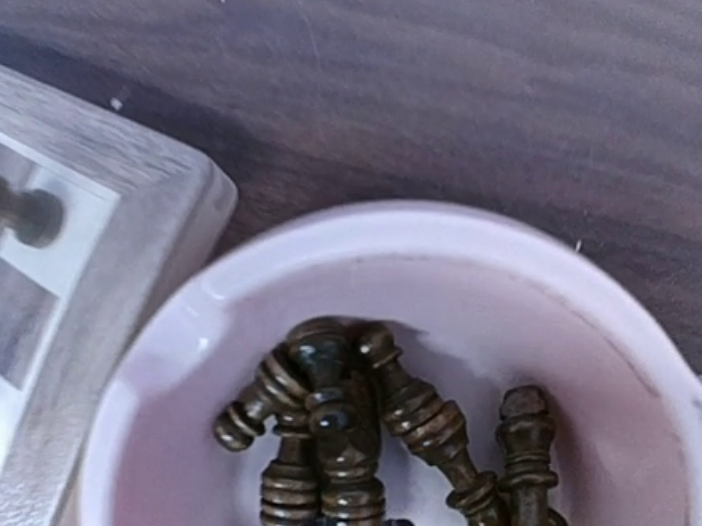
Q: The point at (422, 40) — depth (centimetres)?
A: 16.6 cm.
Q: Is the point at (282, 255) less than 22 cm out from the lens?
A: Yep.
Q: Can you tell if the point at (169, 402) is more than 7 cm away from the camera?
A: Yep.
